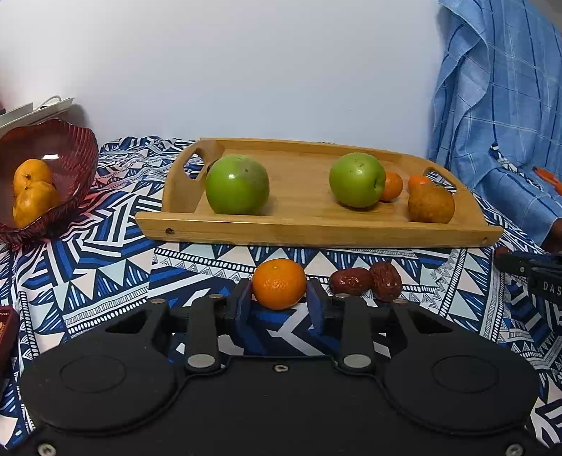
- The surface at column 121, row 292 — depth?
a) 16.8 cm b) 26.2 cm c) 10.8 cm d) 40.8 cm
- a
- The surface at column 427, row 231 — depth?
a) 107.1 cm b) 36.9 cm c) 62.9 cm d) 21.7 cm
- d
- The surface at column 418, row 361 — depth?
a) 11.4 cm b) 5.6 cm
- b
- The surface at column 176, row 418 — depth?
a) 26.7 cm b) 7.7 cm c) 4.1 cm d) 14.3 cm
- c
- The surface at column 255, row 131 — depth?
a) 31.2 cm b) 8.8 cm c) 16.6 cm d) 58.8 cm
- d
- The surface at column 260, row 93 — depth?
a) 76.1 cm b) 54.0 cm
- b
